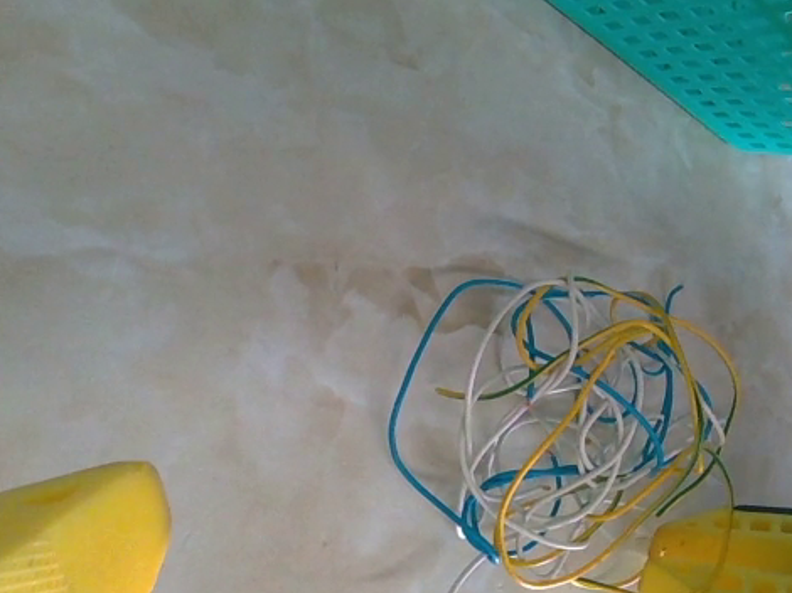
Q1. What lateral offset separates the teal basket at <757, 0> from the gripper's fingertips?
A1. 77 mm to the right to line up with the teal basket at <757, 0>.

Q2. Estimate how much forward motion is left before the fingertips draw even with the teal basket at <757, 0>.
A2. The teal basket at <757, 0> is 141 mm ahead.

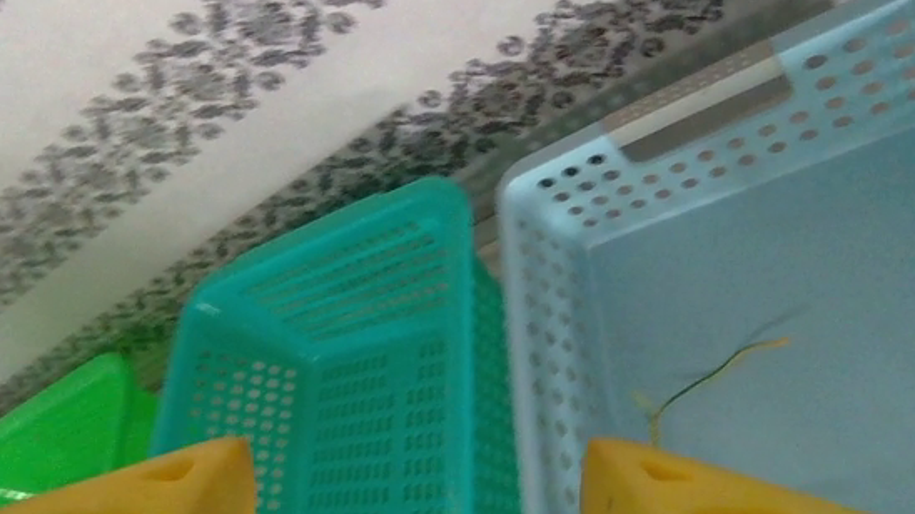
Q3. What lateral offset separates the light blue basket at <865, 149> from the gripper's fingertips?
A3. 217 mm to the right to line up with the light blue basket at <865, 149>.

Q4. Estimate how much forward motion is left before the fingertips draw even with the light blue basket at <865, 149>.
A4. The light blue basket at <865, 149> is 227 mm ahead.

